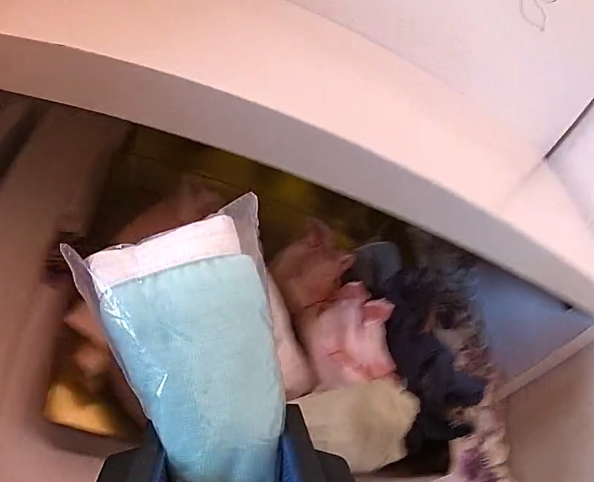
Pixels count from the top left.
<question>Report the depth value at the point at (493,10).</question>
<answer>36.1 cm</answer>
<question>What's the difference between how far the point at (428,305) is and how far the point at (220,79) is from the camera?</question>
<answer>14.3 cm</answer>
<question>i need the depth for the point at (133,333)</question>
<answer>9.1 cm</answer>
